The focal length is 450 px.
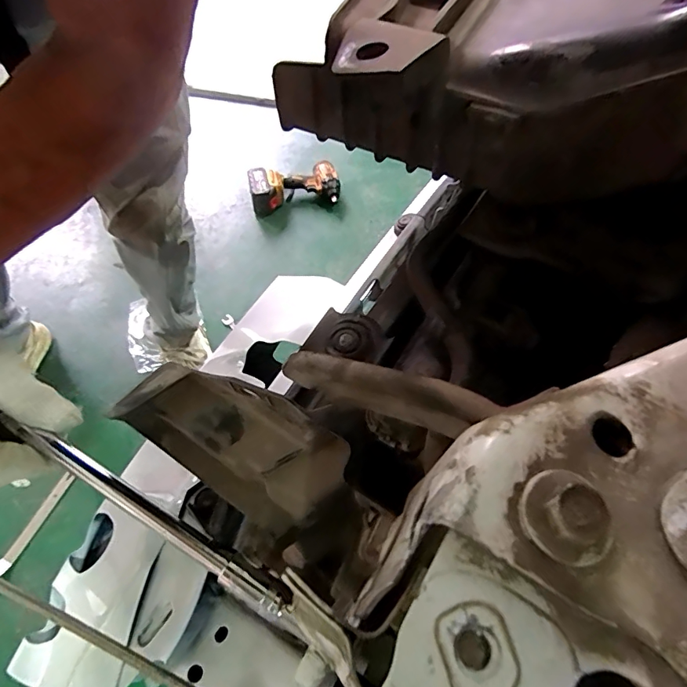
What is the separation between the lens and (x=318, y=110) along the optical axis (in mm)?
253

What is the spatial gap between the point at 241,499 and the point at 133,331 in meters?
0.873

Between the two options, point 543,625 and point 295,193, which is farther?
point 295,193

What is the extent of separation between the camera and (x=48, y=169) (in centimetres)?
26.9

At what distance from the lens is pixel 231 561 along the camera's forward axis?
285mm

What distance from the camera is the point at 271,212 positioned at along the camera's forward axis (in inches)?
49.28

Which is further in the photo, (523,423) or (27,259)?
(27,259)

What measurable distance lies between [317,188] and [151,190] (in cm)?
73.5

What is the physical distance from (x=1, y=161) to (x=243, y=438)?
0.212 meters

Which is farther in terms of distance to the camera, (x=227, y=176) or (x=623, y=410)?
(x=227, y=176)

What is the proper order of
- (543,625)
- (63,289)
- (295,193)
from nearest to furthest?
(543,625)
(63,289)
(295,193)

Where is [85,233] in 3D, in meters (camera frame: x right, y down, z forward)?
(-0.681, -0.290, 1.192)

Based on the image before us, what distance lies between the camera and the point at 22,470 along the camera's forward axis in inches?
12.06

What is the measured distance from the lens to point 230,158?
4.624 feet

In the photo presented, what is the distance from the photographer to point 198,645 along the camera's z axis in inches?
11.16

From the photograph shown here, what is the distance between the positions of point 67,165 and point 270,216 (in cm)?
100.9

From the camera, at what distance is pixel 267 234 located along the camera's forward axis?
1.233 meters

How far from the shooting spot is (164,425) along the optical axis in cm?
32.4

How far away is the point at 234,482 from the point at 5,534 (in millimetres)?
787

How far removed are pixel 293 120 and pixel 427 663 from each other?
27.0 cm

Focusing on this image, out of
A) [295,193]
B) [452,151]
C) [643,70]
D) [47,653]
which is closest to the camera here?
[643,70]

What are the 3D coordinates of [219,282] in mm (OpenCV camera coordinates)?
(-308, -151, 1121)

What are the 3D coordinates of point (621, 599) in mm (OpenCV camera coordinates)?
(50, 46, 82)
